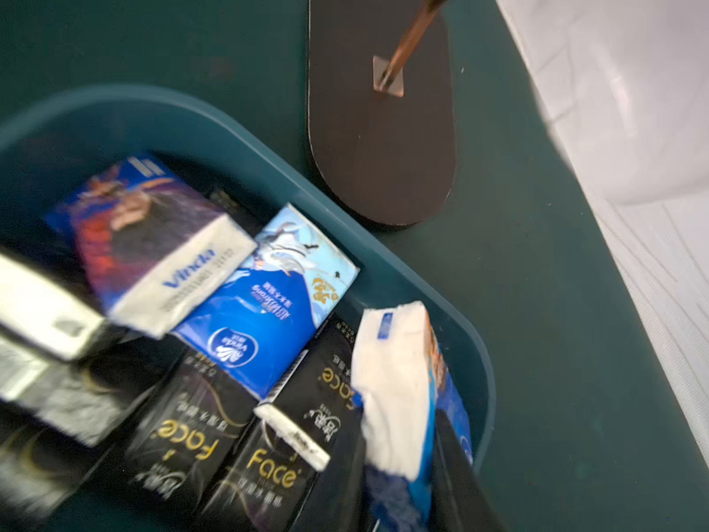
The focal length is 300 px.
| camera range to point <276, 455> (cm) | 16 |
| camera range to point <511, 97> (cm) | 31 |
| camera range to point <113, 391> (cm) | 13 |
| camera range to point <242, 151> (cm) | 15 |
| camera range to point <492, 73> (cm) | 30 |
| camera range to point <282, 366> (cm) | 14 |
